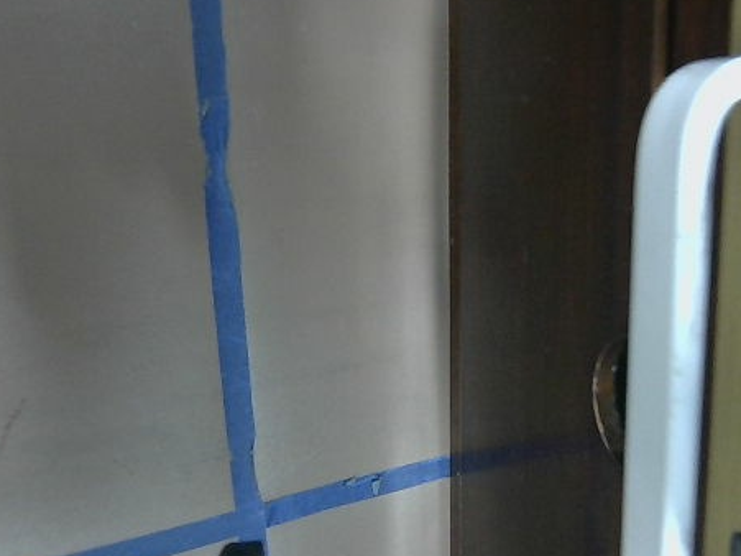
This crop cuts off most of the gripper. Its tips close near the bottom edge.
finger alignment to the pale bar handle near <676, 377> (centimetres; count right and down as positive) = (4, -4)
